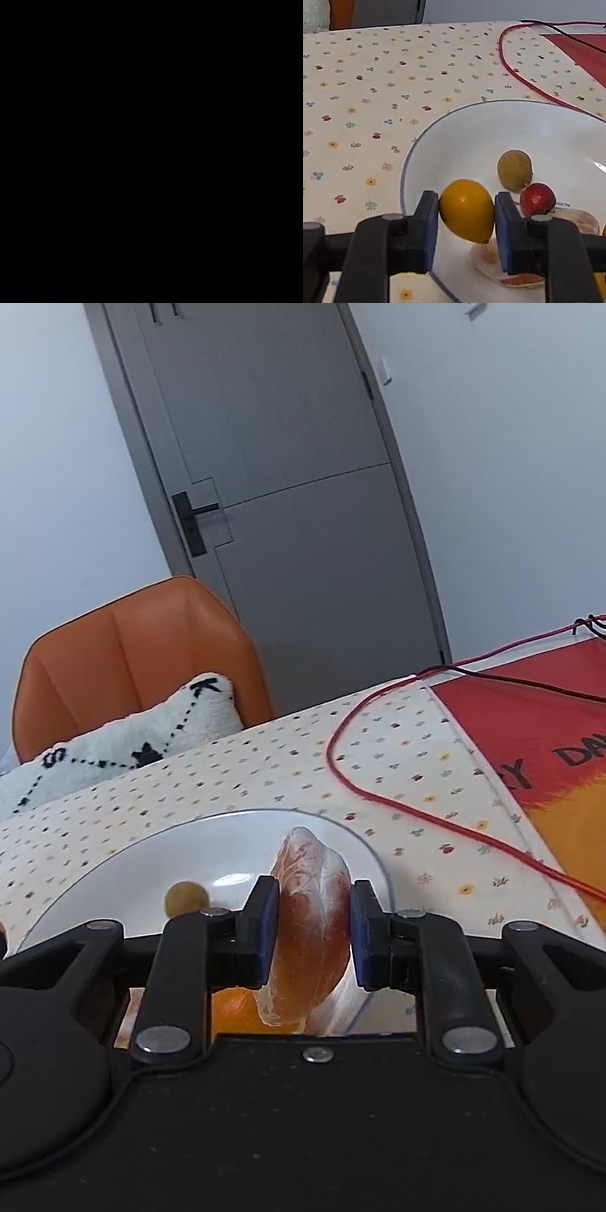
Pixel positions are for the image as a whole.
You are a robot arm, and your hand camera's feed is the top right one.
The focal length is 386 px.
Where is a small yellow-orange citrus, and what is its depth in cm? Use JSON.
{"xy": [466, 211], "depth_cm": 14.7}
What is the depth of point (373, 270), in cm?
7.5
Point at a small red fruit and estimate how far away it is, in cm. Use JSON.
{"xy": [538, 198], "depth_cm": 24.4}
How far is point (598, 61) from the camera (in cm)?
50.8
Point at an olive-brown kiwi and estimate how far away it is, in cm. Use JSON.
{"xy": [514, 169], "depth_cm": 26.4}
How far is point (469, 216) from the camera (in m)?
0.146
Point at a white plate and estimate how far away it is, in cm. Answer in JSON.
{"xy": [582, 129], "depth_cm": 30.8}
